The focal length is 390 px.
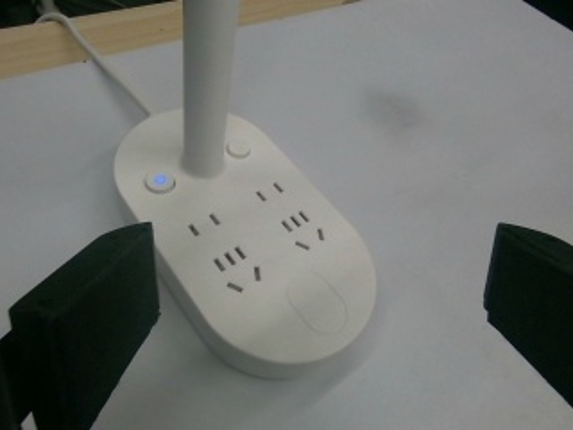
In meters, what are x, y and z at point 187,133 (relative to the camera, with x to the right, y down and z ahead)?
(-0.052, -0.042, 0.203)

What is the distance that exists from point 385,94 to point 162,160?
0.746ft

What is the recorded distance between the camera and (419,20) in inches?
17.90

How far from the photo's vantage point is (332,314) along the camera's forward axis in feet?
0.627

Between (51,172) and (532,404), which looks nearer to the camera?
(532,404)

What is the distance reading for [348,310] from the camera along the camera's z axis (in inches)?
7.63

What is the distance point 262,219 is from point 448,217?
15.3 centimetres

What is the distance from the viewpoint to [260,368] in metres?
0.183

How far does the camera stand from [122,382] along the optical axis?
0.607 ft

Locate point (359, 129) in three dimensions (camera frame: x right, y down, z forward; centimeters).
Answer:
(6.0, -7.1, 32.3)

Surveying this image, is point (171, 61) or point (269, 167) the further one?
point (171, 61)

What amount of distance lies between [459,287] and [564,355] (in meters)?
0.193

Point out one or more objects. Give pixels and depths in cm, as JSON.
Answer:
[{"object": "small blue button", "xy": [160, 181], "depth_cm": 21.3}]

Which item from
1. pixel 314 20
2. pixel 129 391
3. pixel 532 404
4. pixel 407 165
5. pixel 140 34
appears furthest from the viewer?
pixel 314 20

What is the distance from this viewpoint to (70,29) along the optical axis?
339mm

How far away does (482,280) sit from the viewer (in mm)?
263

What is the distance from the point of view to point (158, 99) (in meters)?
0.296

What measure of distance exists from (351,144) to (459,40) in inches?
9.74
